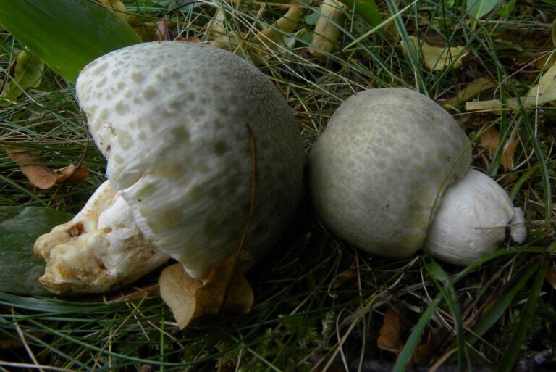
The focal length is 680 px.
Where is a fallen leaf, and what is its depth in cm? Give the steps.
Location: (207, 293)
Edge pixels: (161, 296), (250, 286)
Apparent size = √((250 - 161)² + (296 - 286)²) = 90 px
True size ≈ 3.0 cm
Distance from the camera = focal length × true size / apparent size = 680 × 3.0 / 90 = 22.7 cm
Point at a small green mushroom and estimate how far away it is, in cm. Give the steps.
Location: (406, 181)
Edge pixels: (323, 131), (521, 240)
Apparent size = √((521 - 323)² + (240 - 131)²) = 226 px
True size ≈ 7.8 cm
Distance from the camera = focal length × true size / apparent size = 680 × 7.8 / 226 = 23.5 cm
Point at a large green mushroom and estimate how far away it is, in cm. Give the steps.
Location: (181, 161)
Edge pixels: (77, 291), (255, 69)
Apparent size = √((255 - 77)² + (291 - 69)²) = 285 px
True size ≈ 9.1 cm
Distance from the camera = focal length × true size / apparent size = 680 × 9.1 / 285 = 21.7 cm
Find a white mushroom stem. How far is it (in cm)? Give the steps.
Location: (97, 248)
Edge pixels: (40, 277), (140, 232)
Apparent size = √((140 - 40)² + (277 - 232)²) = 110 px
True size ≈ 4.0 cm
Distance from the camera = focal length × true size / apparent size = 680 × 4.0 / 110 = 24.7 cm
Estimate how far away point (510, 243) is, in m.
0.237
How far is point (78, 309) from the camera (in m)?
0.249
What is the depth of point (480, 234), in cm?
23.2
